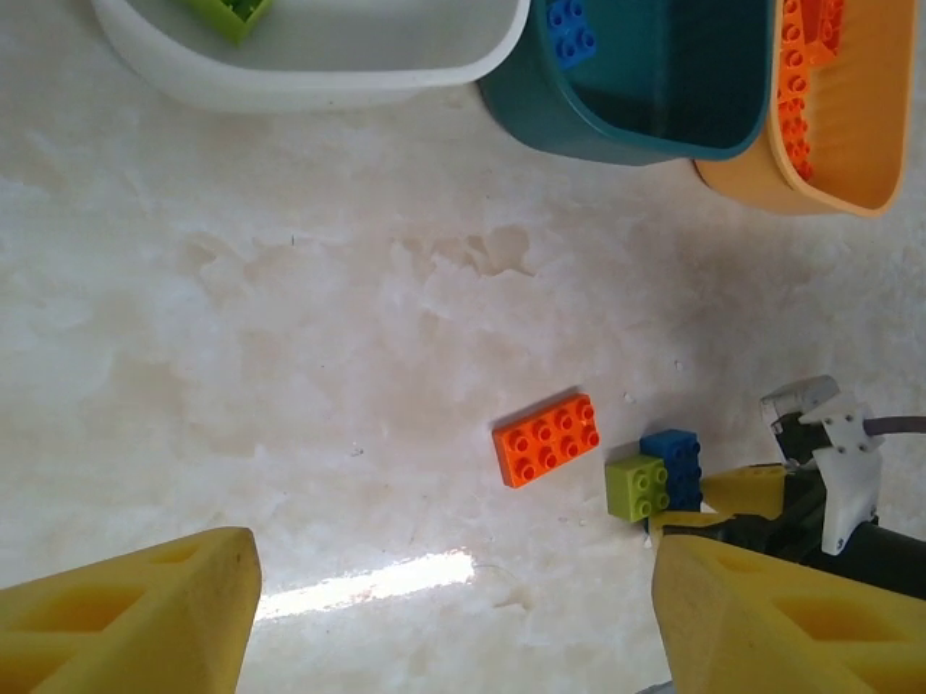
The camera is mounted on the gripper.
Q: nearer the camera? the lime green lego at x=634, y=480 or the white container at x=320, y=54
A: The white container
